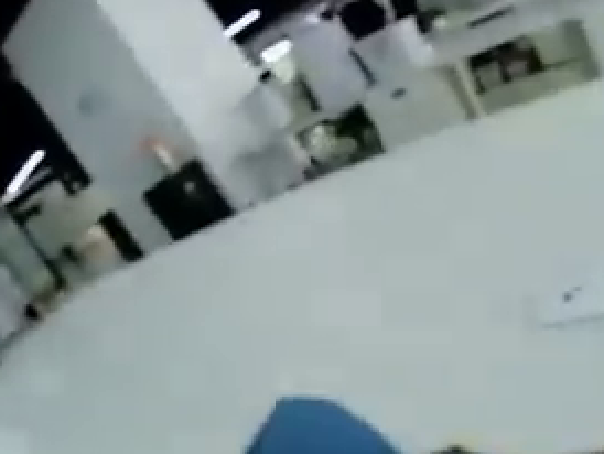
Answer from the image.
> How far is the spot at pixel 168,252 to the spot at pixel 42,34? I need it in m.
2.265 m
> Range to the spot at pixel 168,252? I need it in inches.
52.0 in
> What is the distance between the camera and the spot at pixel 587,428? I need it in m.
0.212 m
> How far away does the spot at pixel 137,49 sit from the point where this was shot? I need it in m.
2.482 m
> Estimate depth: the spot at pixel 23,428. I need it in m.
0.651 m
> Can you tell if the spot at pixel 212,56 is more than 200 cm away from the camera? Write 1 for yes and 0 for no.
1
